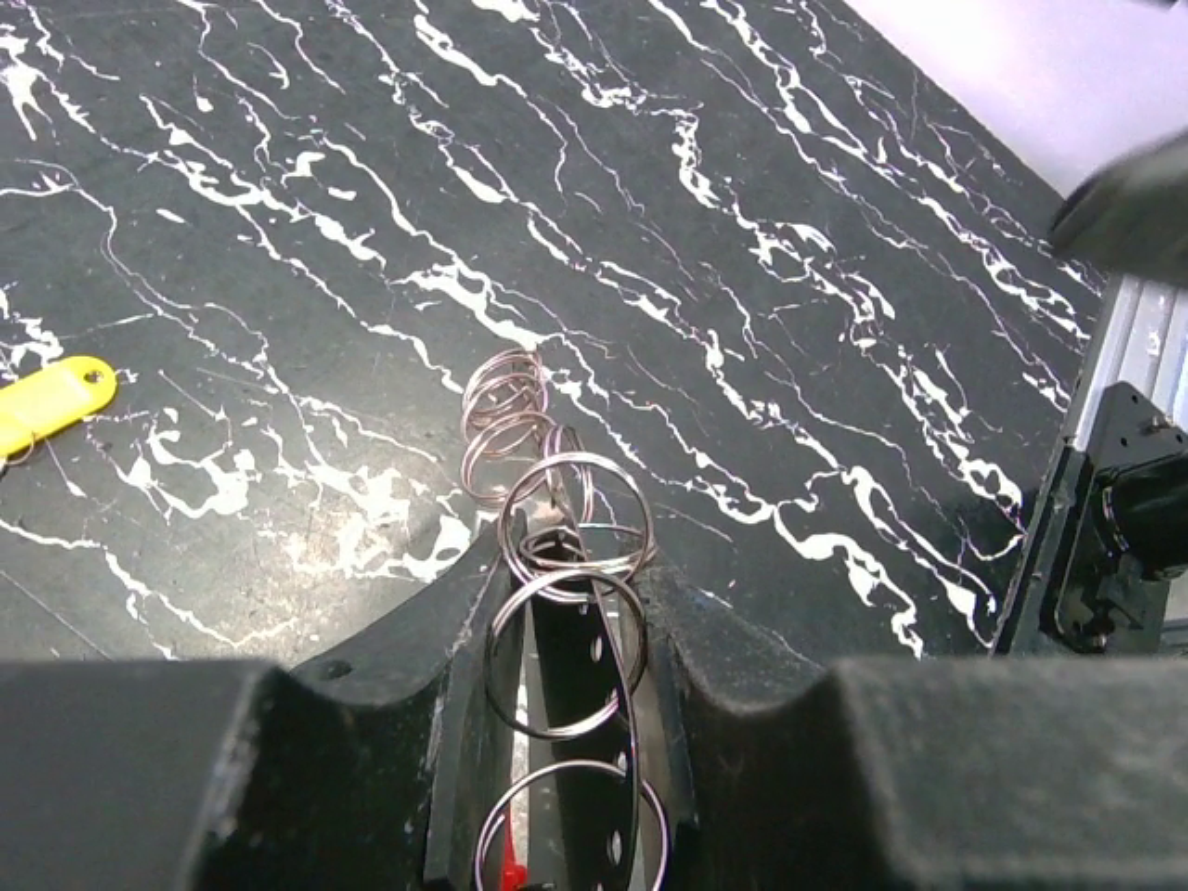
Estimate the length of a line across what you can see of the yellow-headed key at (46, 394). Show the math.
True size ≈ 2.2 cm
Edge pixels: (35, 371), (64, 427)
Apparent size = √((64 - 35)² + (427 - 371)²) = 63 px
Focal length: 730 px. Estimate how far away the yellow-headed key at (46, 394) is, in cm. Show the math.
Depth = focal length · true size / apparent size = 730 · 2.2 / 63 = 25.5 cm
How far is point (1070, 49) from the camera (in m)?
0.50
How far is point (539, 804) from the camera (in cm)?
26.2
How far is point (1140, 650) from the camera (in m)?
0.39
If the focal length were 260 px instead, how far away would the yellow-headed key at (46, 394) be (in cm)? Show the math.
Depth = focal length · true size / apparent size = 260 · 2.2 / 63 = 9.1 cm
